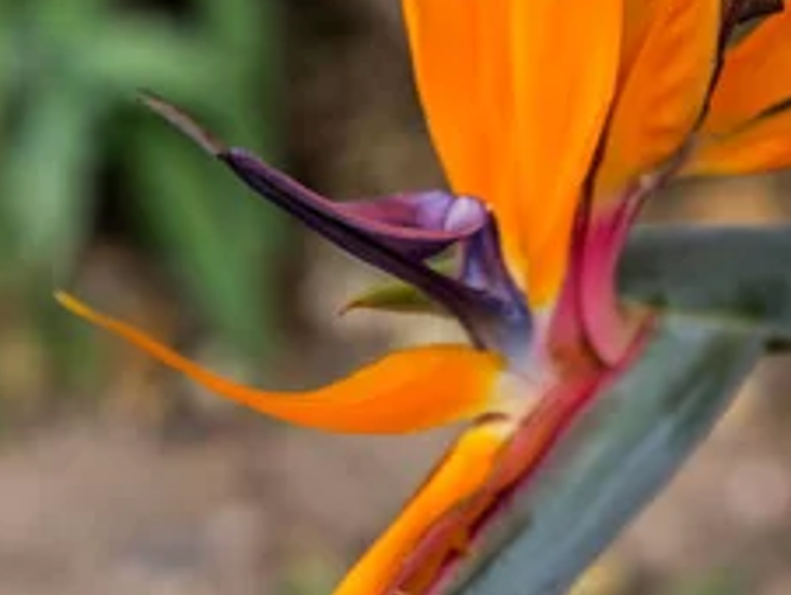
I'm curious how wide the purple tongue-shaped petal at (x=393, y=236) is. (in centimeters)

1.3 cm.

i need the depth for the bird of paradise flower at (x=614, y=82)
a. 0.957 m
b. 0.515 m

b. 0.515 m

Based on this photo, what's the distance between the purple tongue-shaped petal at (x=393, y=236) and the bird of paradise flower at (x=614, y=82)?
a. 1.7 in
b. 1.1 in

a. 1.7 in

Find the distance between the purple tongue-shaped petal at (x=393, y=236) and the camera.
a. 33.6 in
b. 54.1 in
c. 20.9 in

c. 20.9 in

